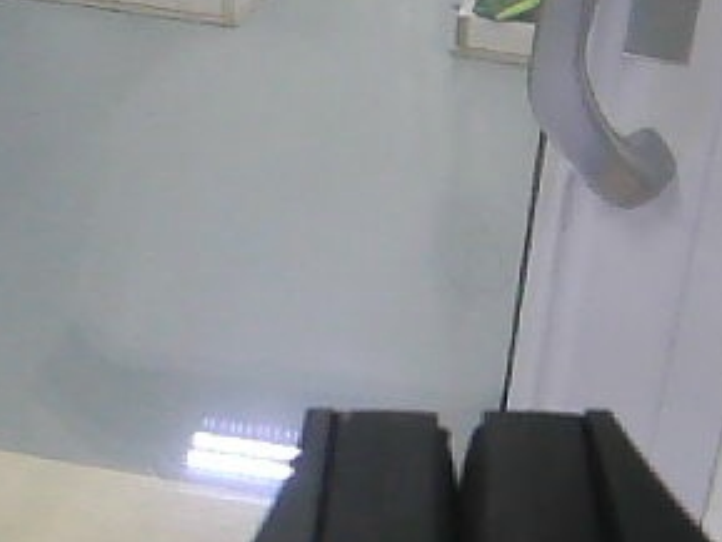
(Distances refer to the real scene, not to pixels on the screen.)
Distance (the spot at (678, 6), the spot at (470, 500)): 43.0 centimeters
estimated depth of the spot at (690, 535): 9.8 centimeters
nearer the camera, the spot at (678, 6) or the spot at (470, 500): the spot at (470, 500)
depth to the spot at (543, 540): 9.8 centimeters
